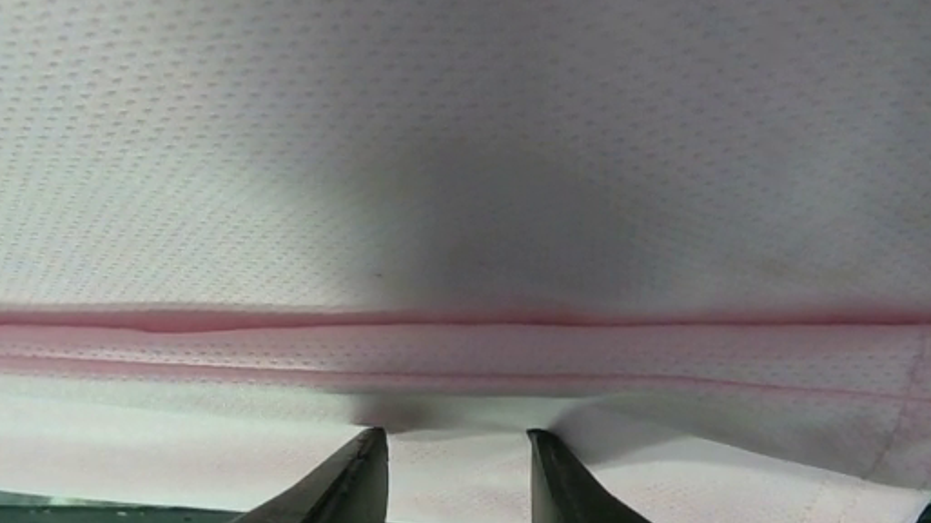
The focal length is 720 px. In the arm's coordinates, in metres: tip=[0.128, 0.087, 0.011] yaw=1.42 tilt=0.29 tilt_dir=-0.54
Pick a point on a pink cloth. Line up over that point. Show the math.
Pink cloth: at (683, 197)
Spot straight below the gripper: (458, 434)
Error right in the picture ≈ 0.030 m
Error up in the picture ≈ 0.070 m
Picture right, in the arm's axes = (cos(yaw), sin(yaw)) = (cos(1.42), sin(1.42)) = (0.150, 0.989)
Picture up, in the arm's axes = (-sin(yaw), cos(yaw)) = (-0.989, 0.150)
Move = error right × picture right + error up × picture up = 0.030 × (0.150, 0.989) + 0.070 × (-0.989, 0.150) = (-0.065, 0.040) m
Goal = tip + move = (0.128, 0.087) + (-0.065, 0.040) = (0.063, 0.127) m
Distance to move = √((-0.065)² + 0.040²) = 0.076 m
Lined up before the move (within 0.02 m)? 0.076 ≥ 0.02, so no
